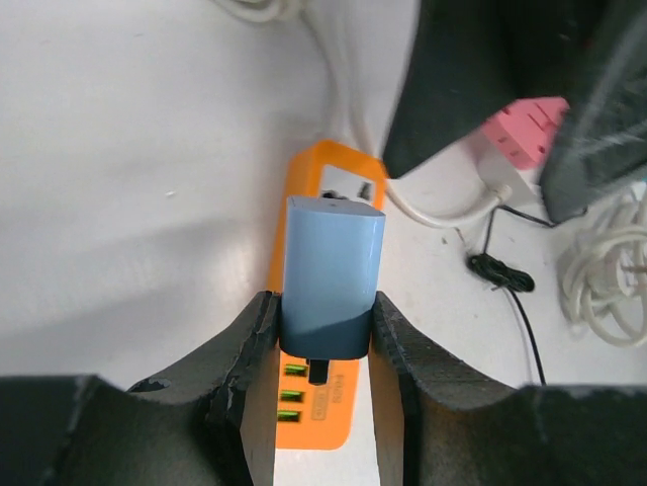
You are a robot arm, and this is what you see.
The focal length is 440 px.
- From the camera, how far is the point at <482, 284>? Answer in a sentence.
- The point at <482, 284> is at a depth of 32.1 cm.
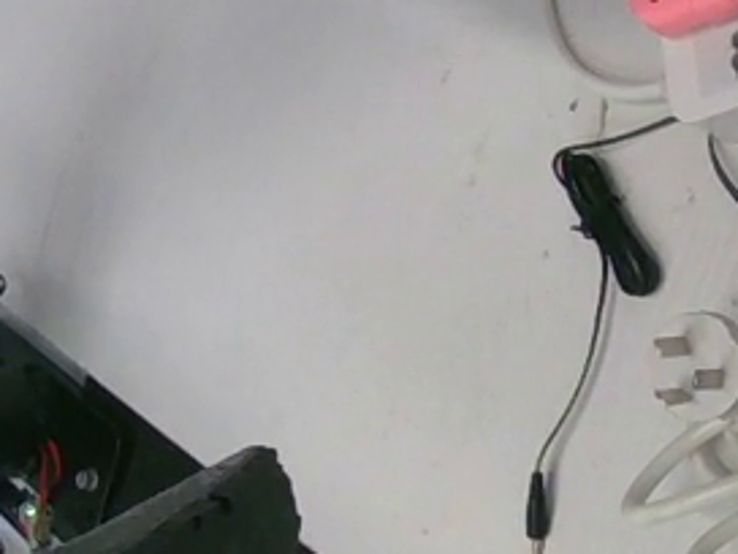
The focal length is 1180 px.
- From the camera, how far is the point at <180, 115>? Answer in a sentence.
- The point at <180, 115> is at a depth of 68.7 cm.
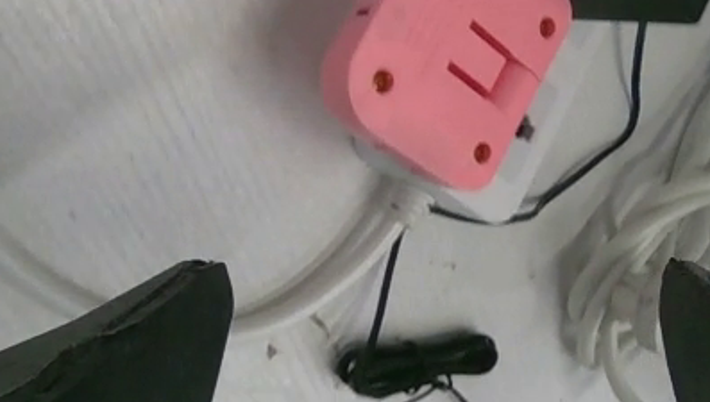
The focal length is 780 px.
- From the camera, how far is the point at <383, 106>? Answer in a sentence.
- The point at <383, 106> is at a depth of 18.6 cm.
